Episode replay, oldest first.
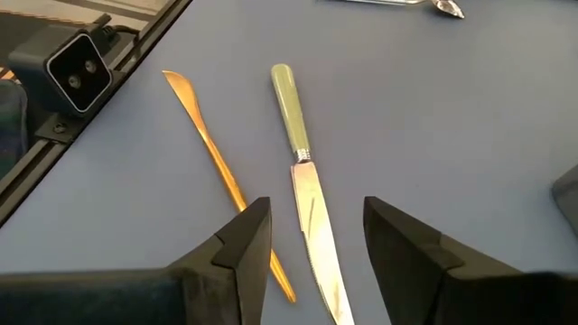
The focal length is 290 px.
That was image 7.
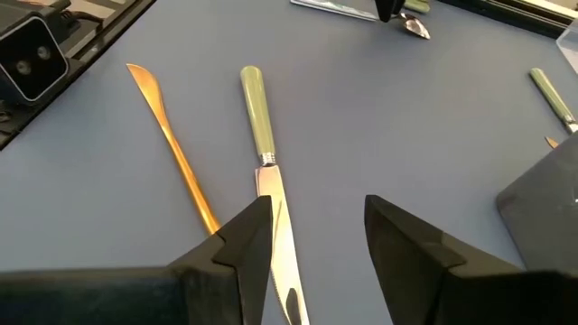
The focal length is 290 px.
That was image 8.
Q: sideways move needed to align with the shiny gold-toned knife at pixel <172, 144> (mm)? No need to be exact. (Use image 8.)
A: left by 97 mm
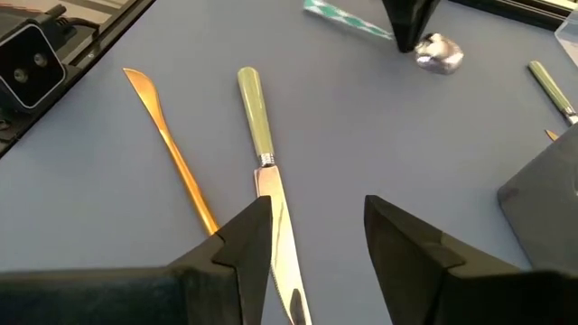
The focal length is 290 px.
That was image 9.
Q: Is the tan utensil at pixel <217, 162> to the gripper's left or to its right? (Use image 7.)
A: left
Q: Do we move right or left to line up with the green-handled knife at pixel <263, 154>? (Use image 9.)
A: left
